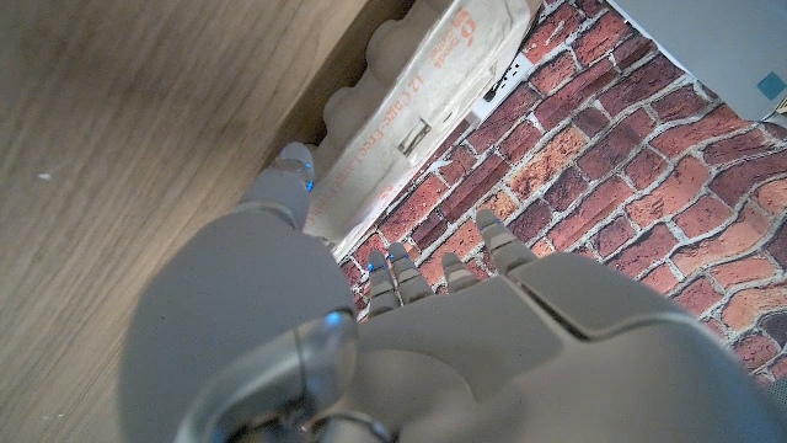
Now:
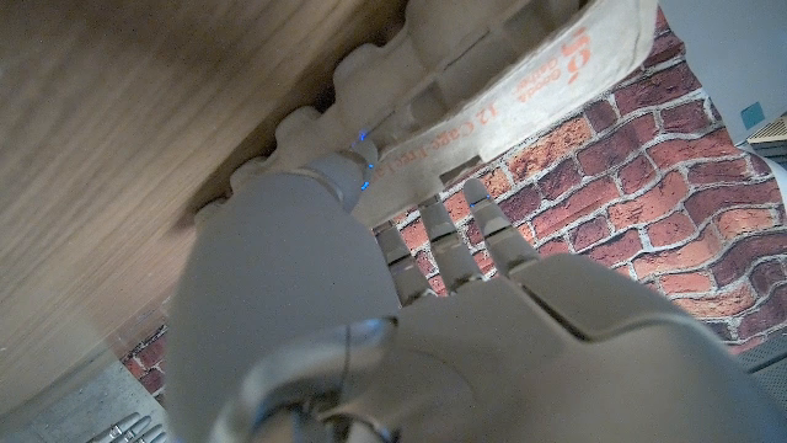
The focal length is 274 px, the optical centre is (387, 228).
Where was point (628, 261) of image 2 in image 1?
[666, 258]
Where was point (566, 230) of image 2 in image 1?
[586, 238]
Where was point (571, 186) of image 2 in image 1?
[579, 193]
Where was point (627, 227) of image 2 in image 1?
[653, 222]
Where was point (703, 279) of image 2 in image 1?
[763, 264]
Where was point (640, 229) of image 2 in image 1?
[667, 222]
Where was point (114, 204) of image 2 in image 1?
[136, 267]
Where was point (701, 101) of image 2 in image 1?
[690, 85]
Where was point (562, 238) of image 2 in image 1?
[584, 247]
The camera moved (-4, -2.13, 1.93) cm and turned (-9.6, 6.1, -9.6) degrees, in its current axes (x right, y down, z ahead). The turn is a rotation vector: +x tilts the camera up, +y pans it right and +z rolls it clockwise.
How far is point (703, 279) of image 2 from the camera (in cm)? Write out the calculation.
Match in image 1: (763, 264)
Lens distortion: small
Corrected for the turn = (763, 264) rotated by (9.6, -6.1, 9.6) degrees = (677, 268)
Shift in x = 677 - 703 = -26 px
Pixels from centre = 677 - 387 = 290 px
Depth = (focal length * move right - pixels from centre * move ahead) / shift = (274 * (-4) - 290 * 1.93) / (-26) = (-1096 - 559.7) / (-26) = -1655.7 / (-26) = 63.7 cm
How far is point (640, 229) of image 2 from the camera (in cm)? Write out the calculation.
Match in image 1: (667, 222)
Lens distortion: small
Corrected for the turn = (667, 222) rotated by (9.6, -6.1, 9.6) degrees = (615, 219)
Shift in x = 615 - 640 = -25 px
Pixels from centre = 615 - 387 = 228 px
Depth = (focal length * move right - pixels from centre * move ahead) / shift = (274 * (-4) - 228 * 1.93) / (-25) = (-1096 - 440.04) / (-25) = -1536.04 / (-25) = 61.4 cm
